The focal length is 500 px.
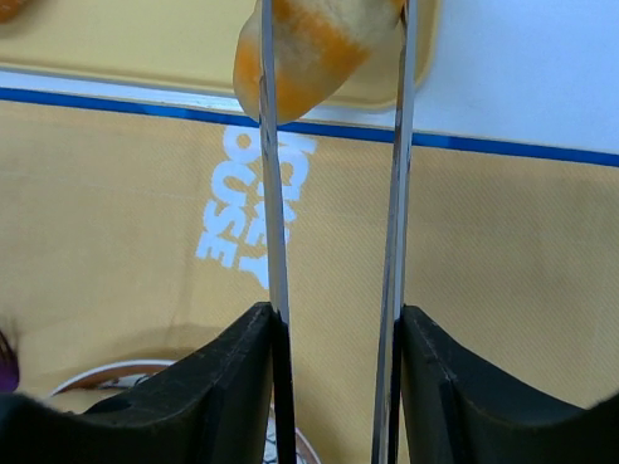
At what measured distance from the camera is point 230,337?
114mm

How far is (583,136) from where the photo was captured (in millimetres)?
273

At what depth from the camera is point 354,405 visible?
0.302 meters

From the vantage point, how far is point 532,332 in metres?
0.285

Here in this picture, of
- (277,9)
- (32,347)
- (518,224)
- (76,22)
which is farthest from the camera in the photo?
(32,347)

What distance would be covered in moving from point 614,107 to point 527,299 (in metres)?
0.119

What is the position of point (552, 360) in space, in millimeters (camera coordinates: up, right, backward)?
(-77, 145, -285)

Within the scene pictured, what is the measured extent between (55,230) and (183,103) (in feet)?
0.372

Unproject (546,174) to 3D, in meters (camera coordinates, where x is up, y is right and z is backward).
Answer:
(0.033, 0.135, -0.275)

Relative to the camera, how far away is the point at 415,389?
10.6 centimetres

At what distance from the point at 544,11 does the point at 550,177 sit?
0.302 ft

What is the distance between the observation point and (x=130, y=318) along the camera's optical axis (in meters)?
0.315

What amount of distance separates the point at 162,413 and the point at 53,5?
0.310 meters

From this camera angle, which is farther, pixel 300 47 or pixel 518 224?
pixel 518 224

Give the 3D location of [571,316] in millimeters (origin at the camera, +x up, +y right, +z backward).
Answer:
(-50, 154, -281)

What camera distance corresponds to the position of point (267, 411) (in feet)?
0.418

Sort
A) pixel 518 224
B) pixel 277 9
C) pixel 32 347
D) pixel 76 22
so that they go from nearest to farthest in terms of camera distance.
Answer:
pixel 277 9
pixel 518 224
pixel 76 22
pixel 32 347

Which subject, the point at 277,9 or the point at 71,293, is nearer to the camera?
the point at 277,9

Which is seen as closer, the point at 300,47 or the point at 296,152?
the point at 300,47

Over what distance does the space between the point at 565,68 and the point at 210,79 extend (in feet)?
0.663

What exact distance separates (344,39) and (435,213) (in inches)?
5.14

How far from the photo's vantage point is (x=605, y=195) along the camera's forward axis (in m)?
0.272

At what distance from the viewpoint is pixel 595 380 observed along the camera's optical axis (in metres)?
0.283
